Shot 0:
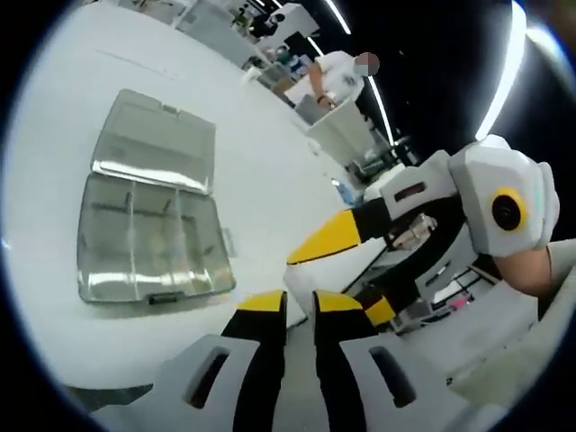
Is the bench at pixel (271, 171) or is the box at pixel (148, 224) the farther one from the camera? Of the bench at pixel (271, 171) and the box at pixel (148, 224), the one sitting further away is the bench.
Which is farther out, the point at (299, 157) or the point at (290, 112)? Between the point at (299, 157) and the point at (290, 112), the more distant from the lens is the point at (290, 112).
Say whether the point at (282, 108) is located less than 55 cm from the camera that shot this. no
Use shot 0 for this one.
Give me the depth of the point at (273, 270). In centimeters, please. Relative to the camera, the point at (273, 270) sits at a depth of 31.7 cm.
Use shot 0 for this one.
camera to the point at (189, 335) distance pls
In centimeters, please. Along the camera's viewing axis, the point at (189, 335) is 14.9 cm out.
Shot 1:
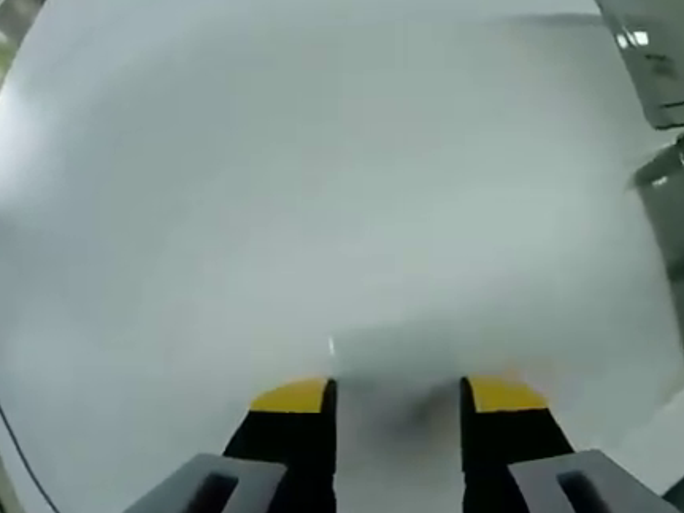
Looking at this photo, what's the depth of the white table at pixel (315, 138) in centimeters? The range from the camera to the white table at pixel (315, 138) is 15.1 cm.
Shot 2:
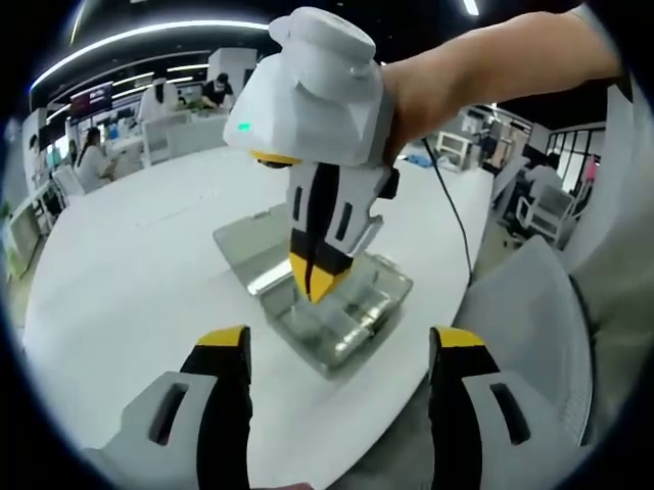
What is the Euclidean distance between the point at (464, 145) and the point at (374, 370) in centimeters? The real-world distance between the point at (464, 145) and the point at (374, 370) is approximately 133.1 cm.
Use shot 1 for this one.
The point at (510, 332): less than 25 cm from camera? yes
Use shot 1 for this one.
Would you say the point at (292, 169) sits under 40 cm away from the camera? yes
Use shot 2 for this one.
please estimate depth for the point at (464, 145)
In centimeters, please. Measured from the camera, the point at (464, 145) is 106.6 cm away.
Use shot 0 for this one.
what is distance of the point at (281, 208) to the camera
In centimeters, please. The point at (281, 208) has a depth from the camera of 44.7 cm.
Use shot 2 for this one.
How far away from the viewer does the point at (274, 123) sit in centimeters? The estimated depth of the point at (274, 123) from the camera is 7.2 cm.
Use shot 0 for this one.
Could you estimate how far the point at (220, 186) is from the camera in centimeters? Along the camera's viewing axis, the point at (220, 186) is 31.6 cm out.
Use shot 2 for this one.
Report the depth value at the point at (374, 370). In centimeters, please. Relative to the camera, the point at (374, 370) sits at a depth of 21.4 cm.
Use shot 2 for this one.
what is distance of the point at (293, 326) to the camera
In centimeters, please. The point at (293, 326) has a depth from the camera of 25.1 cm.
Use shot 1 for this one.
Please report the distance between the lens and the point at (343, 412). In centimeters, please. Relative to the camera, the point at (343, 412) sits at a depth of 13.1 cm.
